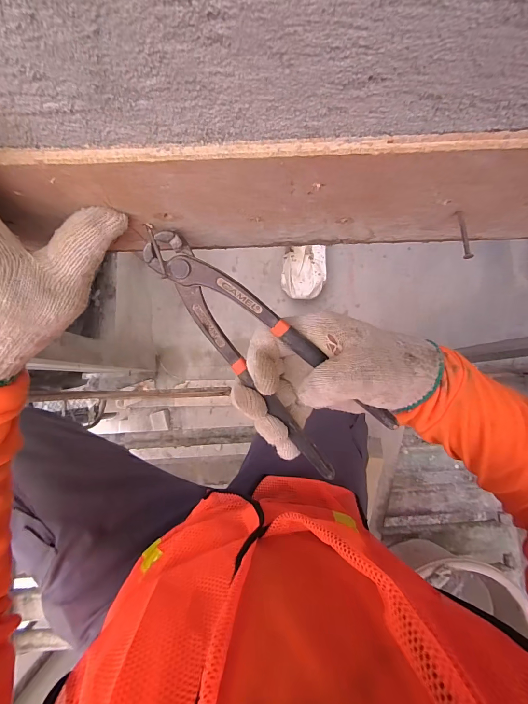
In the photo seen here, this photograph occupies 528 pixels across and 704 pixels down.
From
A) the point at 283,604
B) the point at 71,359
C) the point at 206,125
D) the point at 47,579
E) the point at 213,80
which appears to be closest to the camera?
the point at 213,80

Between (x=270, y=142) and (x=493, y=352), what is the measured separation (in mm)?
1286

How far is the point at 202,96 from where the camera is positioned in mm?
137

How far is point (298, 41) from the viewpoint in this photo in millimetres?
115

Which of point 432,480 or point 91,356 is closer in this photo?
point 432,480

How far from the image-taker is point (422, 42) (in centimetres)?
11.7

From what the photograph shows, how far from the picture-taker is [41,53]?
0.117 meters

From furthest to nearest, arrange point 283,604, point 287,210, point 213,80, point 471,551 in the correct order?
point 471,551 > point 283,604 > point 287,210 > point 213,80

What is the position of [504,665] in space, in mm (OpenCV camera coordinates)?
(129, 168, 180)

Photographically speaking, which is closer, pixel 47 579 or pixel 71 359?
pixel 47 579

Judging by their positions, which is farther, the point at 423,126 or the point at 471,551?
the point at 471,551

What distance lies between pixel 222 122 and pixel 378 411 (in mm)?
210

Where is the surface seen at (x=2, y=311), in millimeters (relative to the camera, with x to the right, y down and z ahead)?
(-146, -23, 189)

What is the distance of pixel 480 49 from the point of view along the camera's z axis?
0.394 ft

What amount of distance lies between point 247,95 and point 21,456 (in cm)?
52.2

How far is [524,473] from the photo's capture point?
26.5cm

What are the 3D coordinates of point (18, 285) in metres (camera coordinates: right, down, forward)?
(-0.137, -0.037, 0.187)

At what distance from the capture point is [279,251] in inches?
101.05

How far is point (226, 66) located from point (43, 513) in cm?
51.6

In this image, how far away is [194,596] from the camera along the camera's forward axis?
10.58 inches

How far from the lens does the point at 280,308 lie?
278.1 centimetres

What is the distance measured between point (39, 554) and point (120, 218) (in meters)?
0.447
